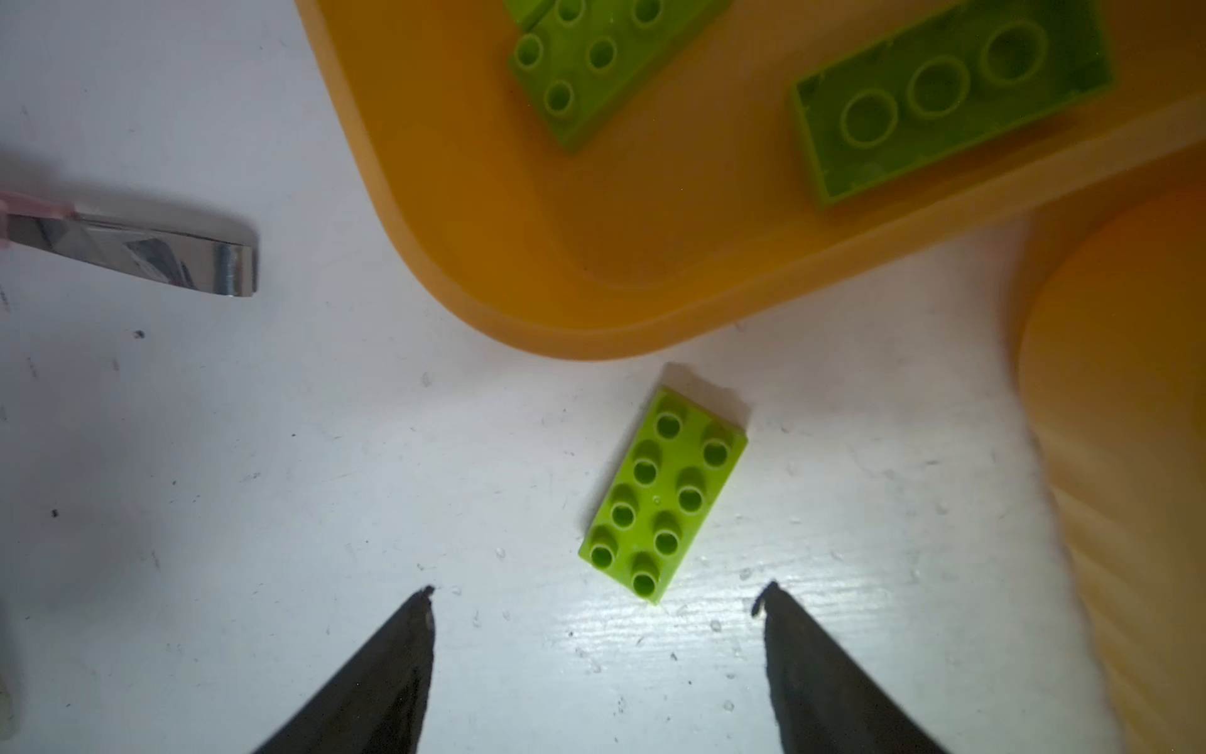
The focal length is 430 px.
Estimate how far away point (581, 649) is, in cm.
16.4
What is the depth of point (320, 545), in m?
0.191
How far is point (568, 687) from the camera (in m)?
0.168
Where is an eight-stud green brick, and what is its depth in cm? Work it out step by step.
Location: (663, 497)
Edges: (612, 579), (706, 407)
Size in the image = sqrt((706 - 612)^2 + (579 - 407)^2) = 196 px
Physical size: about 6.6 cm
Distance from the camera = focal length * physical size / size in the image = 430 * 6.6 / 196 = 14.5 cm
